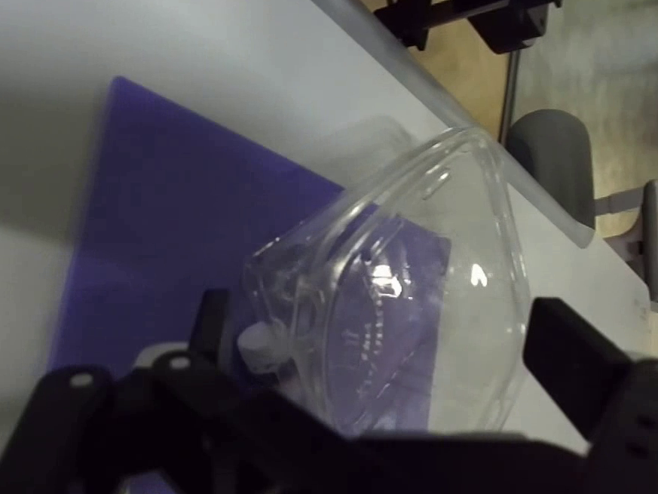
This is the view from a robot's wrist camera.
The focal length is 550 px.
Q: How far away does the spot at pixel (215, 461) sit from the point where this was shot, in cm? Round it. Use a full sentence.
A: From the viewpoint of this photo, the spot at pixel (215, 461) is 9 centimeters away.
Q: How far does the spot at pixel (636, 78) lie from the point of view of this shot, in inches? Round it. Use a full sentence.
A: In this image, the depth of the spot at pixel (636, 78) is roughly 166 inches.
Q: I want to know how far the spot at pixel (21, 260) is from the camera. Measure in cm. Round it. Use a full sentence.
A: The estimated depth of the spot at pixel (21, 260) from the camera is 17 centimeters.
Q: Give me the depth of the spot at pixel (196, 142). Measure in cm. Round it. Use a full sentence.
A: In this image, the depth of the spot at pixel (196, 142) is roughly 22 centimeters.
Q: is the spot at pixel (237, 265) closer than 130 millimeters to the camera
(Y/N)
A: N.
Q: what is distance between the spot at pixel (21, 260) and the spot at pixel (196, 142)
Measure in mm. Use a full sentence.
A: The Euclidean distance from the spot at pixel (21, 260) to the spot at pixel (196, 142) measures 83 millimeters.
